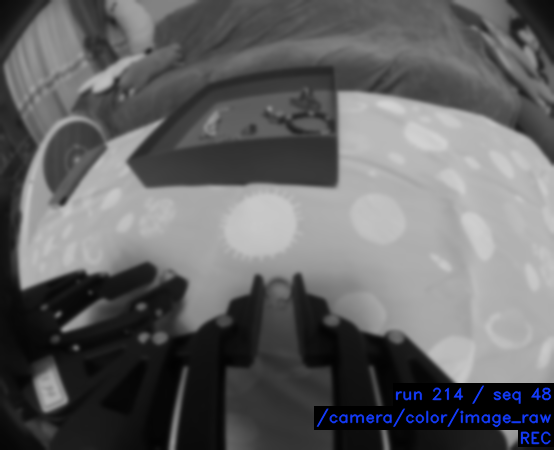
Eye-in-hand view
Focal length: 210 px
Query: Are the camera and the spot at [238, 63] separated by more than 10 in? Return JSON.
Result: {"value": true}
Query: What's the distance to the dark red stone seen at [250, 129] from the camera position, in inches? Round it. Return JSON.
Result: {"value_in": 10}
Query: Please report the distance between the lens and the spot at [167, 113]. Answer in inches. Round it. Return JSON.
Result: {"value_in": 31}
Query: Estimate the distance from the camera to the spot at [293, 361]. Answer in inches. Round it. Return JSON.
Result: {"value_in": 4}
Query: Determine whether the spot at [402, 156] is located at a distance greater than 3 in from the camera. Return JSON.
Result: {"value": true}
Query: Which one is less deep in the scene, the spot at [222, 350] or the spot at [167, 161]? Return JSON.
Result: {"value": "spot at [222, 350]"}
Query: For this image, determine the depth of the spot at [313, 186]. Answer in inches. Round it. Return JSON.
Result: {"value_in": 7}
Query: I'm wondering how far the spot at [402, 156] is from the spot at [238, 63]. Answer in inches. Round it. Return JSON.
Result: {"value_in": 30}
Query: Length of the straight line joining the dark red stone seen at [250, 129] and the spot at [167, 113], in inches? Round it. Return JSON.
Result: {"value_in": 32}
